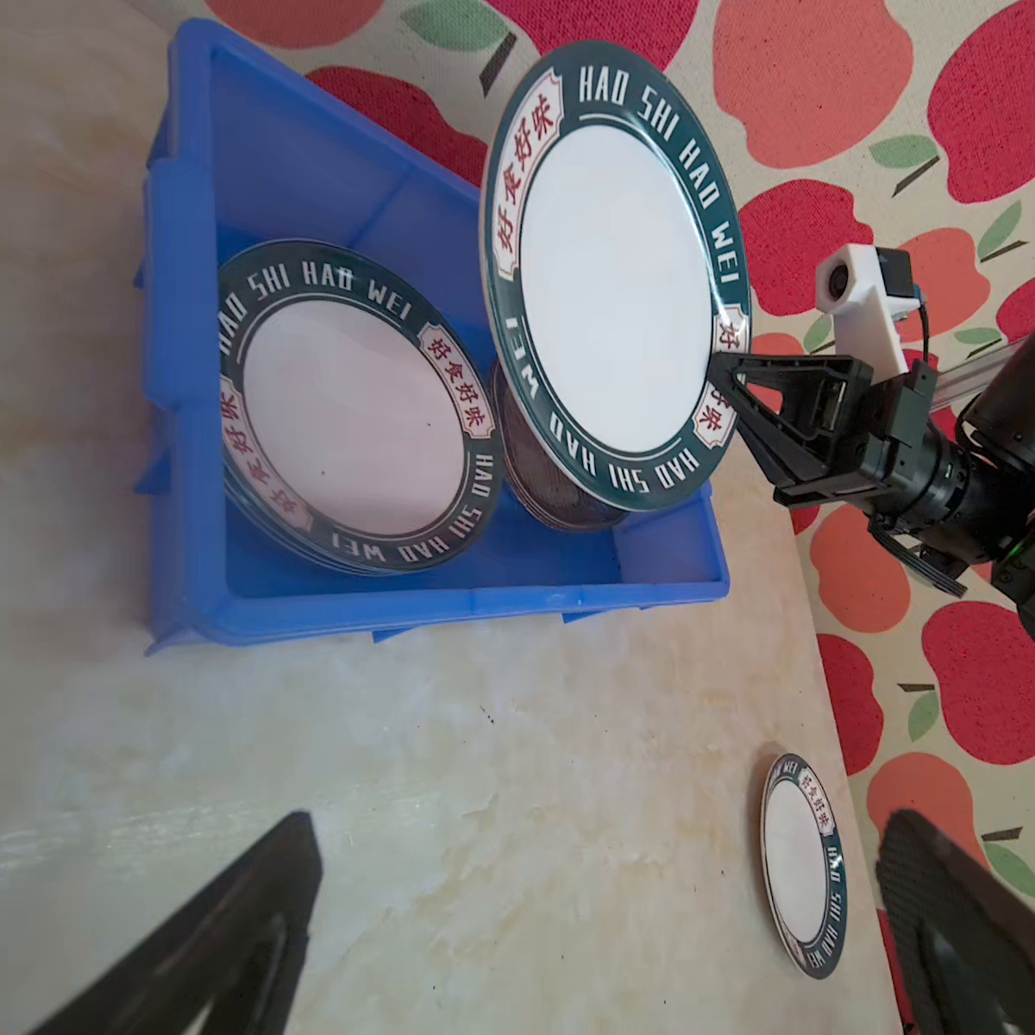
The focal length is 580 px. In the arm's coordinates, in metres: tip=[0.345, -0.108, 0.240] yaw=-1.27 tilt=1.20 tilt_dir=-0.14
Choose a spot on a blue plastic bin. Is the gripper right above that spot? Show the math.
Blue plastic bin: at (415, 600)
Spot straight below the gripper: (163, 865)
Offset right in the picture ≈ 0.035 m
Offset up in the picture ≈ 0.085 m
Picture right, in the arm's axes = (cos(yaw), sin(yaw)) = (cos(-1.27), sin(-1.27)) = (0.296, -0.955)
Picture up, in the arm's axes = (-sin(yaw), cos(yaw)) = (0.955, 0.296)
Move = offset right · picture right + offset up · picture up = 0.035 · (0.296, -0.955) + 0.085 · (0.955, 0.296) = (0.092, -0.008) m
Target = tip + move = (0.345, -0.108) + (0.092, -0.008) = (0.437, -0.116) m
Distance to move = √(0.092² + (-0.008)²) = 0.092 m
Lined up (within 0.02 m)? 0.092 ≥ 0.02, so no
